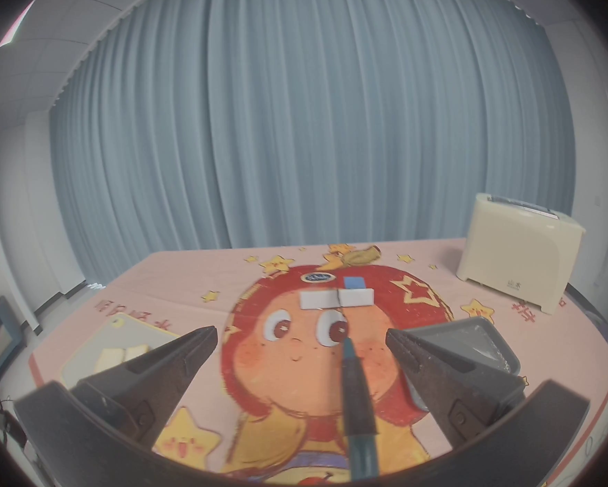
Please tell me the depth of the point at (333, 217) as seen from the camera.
38.9 inches.
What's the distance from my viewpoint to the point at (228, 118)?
32.0 inches.
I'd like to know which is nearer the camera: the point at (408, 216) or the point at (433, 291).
The point at (433, 291).
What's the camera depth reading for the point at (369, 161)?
32.9 inches.
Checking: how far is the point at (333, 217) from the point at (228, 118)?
31.6 inches.
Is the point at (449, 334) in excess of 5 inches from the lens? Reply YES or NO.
YES.
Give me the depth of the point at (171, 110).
29.9 inches.
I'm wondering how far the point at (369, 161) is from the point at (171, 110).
46.6 inches.
